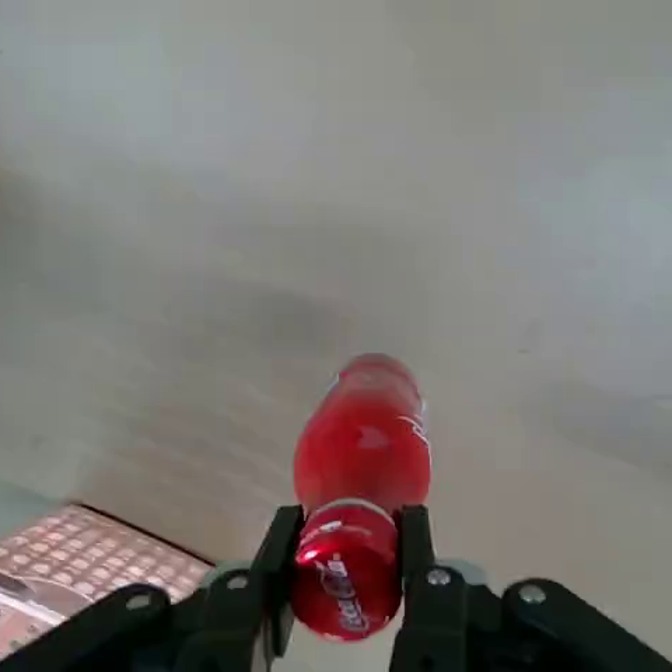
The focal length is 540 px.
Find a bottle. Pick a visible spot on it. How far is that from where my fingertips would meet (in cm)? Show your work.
Where the fingertips would meet: at (355, 528), depth ≈ 15.6 cm
Bottle: at (363, 448), depth ≈ 17.0 cm
Ahead = object depth - fingertip depth = 17.0 - 15.6 = 1.4 cm
Right of the fingertips ≈ 0.2 cm
Down from the fingertips ≈ -2.0 cm
Distance = √(ahead² + right² + down²) = √(1.4² + 0.2² + (-2.0)²) = 2.4 cm
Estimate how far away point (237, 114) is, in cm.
49.0
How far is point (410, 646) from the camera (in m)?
0.082
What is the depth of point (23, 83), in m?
0.517
